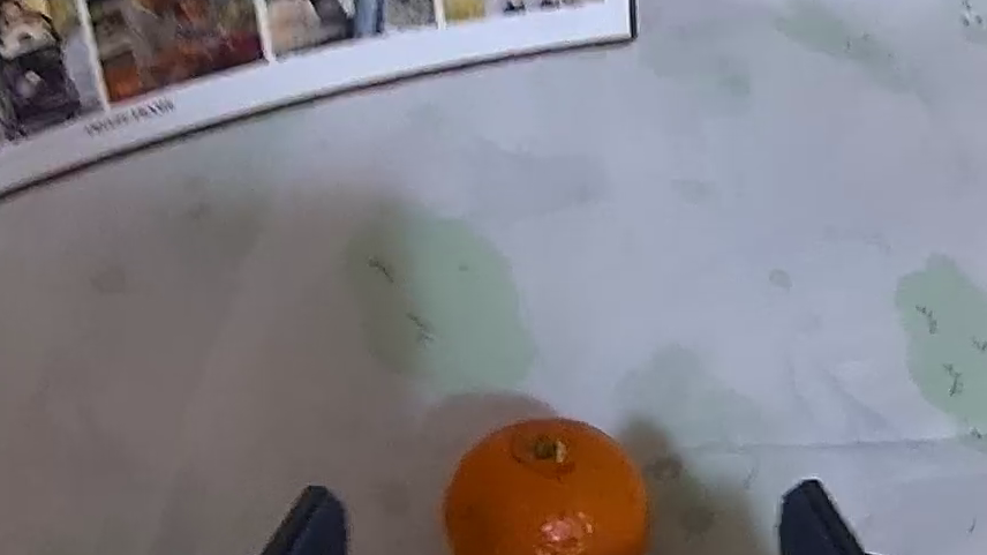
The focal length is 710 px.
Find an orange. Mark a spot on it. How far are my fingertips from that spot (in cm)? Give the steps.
Where the fingertips would meet: pixel (562, 491), depth ~ 13.1 cm
Orange: pixel (547, 517), depth ~ 11.7 cm
Forward = object depth - fingertip depth = 11.7 - 13.1 = -1.4 cm
Right of the fingertips ~ -0.3 cm
Down from the fingertips ~ 0.1 cm
Distance = sqrt(forward**2 + right**2 + down**2) = sqrt((-1.4)**2 + (-0.3)**2 + 0.1**2) = 1.4 cm
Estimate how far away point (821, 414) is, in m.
0.169
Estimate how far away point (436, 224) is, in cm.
20.6
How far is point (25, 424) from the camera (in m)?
0.150
